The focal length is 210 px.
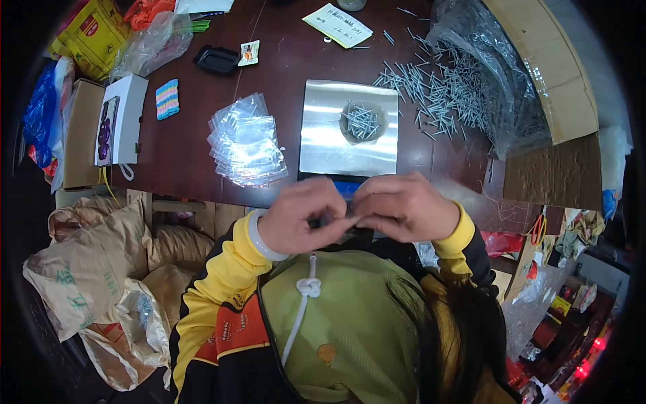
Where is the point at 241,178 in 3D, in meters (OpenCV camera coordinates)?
(-0.149, -0.041, 0.358)

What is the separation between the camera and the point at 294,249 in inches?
8.29

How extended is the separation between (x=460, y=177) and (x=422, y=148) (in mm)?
116

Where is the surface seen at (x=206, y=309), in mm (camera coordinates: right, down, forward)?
(-175, 163, 243)

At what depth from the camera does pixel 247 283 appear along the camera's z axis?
0.874ft

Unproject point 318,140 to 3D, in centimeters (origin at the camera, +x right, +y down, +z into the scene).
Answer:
(-1.7, -22.4, 75.2)

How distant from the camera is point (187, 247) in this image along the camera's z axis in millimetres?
640

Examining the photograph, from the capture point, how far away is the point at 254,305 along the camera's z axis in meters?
0.200

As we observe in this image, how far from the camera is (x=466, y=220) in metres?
0.208

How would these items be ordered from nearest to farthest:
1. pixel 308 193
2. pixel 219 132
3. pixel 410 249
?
1. pixel 308 193
2. pixel 219 132
3. pixel 410 249

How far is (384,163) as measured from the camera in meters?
0.331

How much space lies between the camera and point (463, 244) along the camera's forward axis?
20.7cm

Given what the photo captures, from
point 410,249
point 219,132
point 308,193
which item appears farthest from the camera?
point 410,249

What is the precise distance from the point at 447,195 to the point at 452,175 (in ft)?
0.143

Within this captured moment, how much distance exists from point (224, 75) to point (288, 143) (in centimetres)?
21.3

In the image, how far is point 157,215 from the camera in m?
0.691

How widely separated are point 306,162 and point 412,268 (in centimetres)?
35.1

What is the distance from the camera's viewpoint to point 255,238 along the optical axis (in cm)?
22.3

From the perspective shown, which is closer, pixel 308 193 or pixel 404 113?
pixel 308 193

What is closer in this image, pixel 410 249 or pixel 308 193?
pixel 308 193

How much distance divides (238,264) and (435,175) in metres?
0.383

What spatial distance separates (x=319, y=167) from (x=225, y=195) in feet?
0.631
